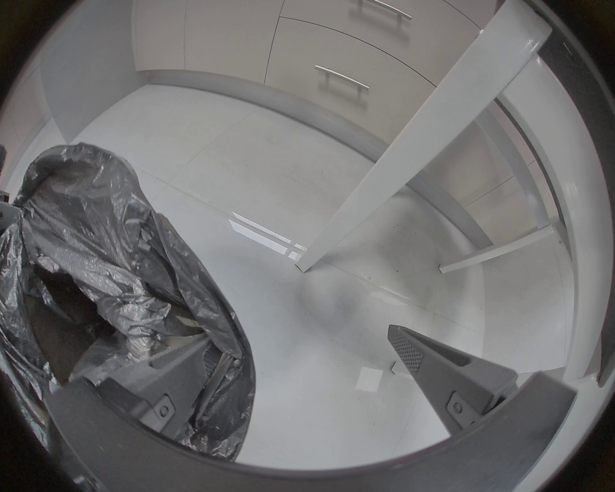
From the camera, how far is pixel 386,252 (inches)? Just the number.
16.7
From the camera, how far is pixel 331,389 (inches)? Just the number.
10.4
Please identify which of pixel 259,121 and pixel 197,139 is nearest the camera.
pixel 197,139
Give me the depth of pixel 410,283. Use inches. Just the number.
16.3
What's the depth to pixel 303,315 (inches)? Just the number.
12.0
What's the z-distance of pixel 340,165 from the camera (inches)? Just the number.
19.3
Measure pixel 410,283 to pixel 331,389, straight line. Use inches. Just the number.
13.2
